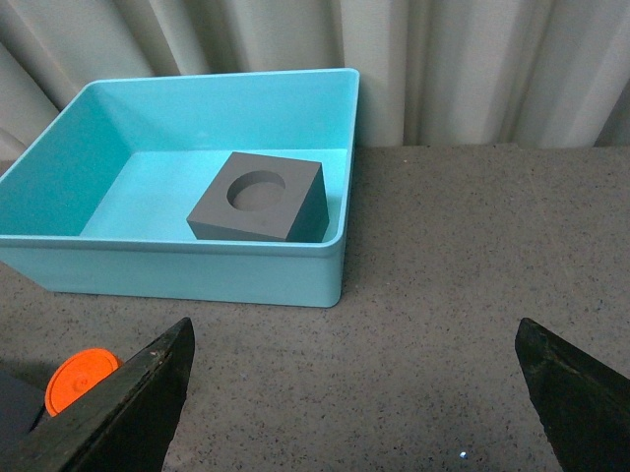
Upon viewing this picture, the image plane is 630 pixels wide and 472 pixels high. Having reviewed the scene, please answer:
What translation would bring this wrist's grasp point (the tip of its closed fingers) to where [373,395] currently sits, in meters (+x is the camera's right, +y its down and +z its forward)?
(0.035, 0.094, 0.192)

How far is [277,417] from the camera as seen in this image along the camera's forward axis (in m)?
0.291

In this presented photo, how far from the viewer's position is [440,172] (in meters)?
0.440

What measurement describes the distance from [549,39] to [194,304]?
454 mm

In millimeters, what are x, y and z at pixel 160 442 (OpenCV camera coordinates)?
(-33, 43, 82)

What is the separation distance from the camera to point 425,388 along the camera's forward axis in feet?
0.957

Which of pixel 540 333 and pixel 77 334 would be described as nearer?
pixel 540 333

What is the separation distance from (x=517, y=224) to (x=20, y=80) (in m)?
0.580

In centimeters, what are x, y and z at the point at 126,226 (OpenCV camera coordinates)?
(-21.3, -1.6, 43.9)

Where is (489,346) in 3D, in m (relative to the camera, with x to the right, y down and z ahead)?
(0.137, 0.083, 0.307)

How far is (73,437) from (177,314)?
0.312 meters

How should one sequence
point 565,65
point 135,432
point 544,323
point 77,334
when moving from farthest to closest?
point 565,65 → point 77,334 → point 544,323 → point 135,432

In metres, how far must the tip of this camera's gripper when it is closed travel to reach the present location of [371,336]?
0.233

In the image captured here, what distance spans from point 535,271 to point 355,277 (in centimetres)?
15.9

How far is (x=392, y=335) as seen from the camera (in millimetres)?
322

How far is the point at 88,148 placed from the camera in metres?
0.444

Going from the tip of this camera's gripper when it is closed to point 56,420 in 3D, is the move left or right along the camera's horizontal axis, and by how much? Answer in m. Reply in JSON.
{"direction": "left", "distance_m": 0.051}

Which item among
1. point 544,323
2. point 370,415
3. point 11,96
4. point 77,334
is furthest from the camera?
point 11,96

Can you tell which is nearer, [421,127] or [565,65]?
[565,65]

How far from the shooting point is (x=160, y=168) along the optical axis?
0.496m

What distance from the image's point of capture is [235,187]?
34.3cm

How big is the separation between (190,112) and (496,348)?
0.408 meters

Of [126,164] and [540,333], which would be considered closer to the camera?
[540,333]

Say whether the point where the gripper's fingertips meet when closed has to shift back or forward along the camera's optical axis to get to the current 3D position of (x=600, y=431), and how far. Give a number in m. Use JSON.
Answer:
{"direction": "back", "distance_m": 0.027}

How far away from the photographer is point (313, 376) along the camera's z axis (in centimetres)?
30.8

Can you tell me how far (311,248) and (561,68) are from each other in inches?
14.25

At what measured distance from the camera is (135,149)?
0.519 meters
